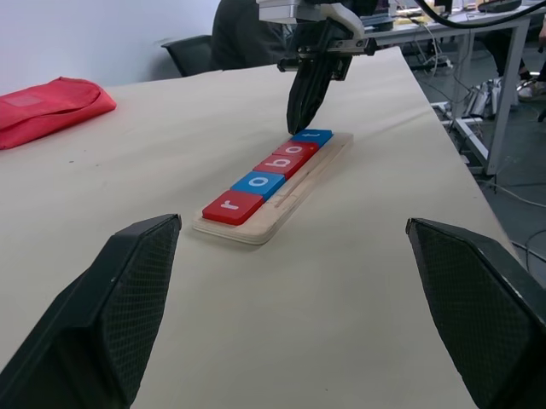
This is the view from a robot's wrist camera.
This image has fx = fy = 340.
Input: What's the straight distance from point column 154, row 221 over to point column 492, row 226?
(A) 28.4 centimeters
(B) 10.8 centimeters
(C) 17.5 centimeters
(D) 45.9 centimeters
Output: C
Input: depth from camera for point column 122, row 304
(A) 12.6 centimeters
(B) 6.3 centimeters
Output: B
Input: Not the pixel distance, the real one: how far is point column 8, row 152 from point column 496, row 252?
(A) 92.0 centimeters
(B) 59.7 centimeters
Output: B
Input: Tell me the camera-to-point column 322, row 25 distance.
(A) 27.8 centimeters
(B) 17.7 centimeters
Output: A
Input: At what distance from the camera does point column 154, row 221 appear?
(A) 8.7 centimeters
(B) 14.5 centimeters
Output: A
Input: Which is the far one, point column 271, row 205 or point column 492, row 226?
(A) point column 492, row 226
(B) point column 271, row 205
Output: B
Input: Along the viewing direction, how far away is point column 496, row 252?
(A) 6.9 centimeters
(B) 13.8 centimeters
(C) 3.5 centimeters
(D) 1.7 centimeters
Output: A
